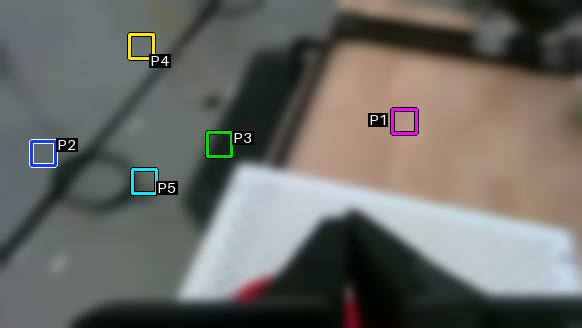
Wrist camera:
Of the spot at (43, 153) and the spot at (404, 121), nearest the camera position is the spot at (404, 121).
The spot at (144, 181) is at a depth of 1.6 m.
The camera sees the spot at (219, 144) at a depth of 0.9 m.
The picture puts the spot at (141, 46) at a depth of 2.2 m.
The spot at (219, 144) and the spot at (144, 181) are 0.8 m apart.
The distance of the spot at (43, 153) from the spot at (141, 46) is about 0.9 m.
